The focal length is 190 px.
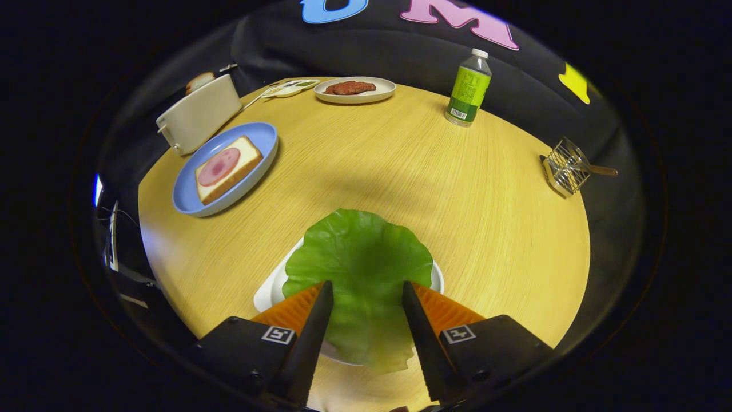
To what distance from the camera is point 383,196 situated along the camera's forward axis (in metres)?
0.217

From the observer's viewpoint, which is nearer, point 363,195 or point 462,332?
point 462,332

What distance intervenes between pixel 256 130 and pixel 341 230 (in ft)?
0.921

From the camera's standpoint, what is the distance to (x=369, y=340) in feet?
0.385

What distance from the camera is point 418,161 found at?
0.816 ft

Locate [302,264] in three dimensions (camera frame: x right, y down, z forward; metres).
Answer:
(-0.063, 0.053, 0.155)

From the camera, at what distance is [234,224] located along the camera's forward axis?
0.196m

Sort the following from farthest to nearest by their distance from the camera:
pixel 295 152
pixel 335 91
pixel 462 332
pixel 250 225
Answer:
pixel 335 91
pixel 295 152
pixel 250 225
pixel 462 332

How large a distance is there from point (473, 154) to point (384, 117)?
0.184 metres

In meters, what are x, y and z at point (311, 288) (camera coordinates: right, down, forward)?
(-0.047, 0.067, 0.130)

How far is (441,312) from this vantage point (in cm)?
9.5

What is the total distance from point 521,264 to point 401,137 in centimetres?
27.6

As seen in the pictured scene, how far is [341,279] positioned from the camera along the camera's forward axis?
150 millimetres

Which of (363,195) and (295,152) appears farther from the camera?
(295,152)

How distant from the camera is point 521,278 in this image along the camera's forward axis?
15.9 centimetres

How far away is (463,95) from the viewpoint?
0.809 ft

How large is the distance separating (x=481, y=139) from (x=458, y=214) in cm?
21.3

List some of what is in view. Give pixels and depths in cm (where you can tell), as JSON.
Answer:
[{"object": "lettuce", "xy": [357, 263], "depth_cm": 15.8}, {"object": "wire rack", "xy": [566, 167]}, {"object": "meat patty", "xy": [350, 87], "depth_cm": 35.3}, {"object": "round wooden table", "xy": [400, 166], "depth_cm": 24.4}, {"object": "white tray", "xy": [269, 294]}, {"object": "white toaster", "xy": [197, 117]}]
